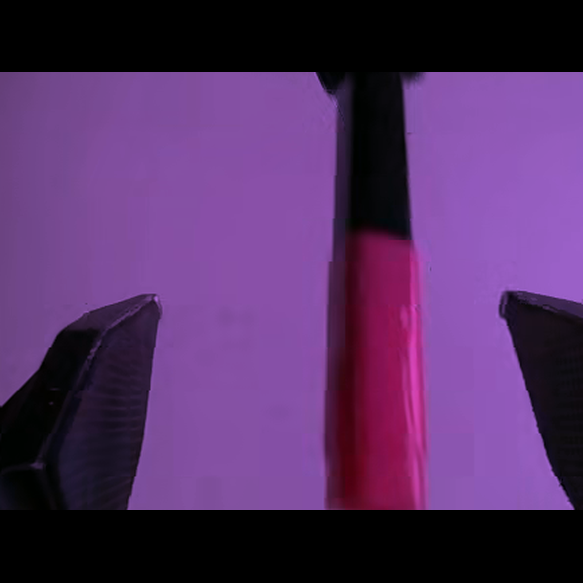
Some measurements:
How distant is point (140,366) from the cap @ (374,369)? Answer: approx. 1.5 in
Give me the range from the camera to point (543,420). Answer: approx. 3.5 in
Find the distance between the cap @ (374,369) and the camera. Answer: approx. 3.4 in
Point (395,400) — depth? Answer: approx. 3.3 in
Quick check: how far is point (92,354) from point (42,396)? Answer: approx. 0.3 in
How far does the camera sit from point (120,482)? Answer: approx. 3.0 in
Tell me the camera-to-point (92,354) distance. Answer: approx. 2.7 in
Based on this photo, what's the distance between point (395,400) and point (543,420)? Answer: approx. 1.0 in
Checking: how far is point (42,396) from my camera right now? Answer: approx. 2.5 in
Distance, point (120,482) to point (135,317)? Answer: approx. 1.0 in
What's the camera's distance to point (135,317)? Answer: approx. 3.4 in
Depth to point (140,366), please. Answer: approx. 3.5 in
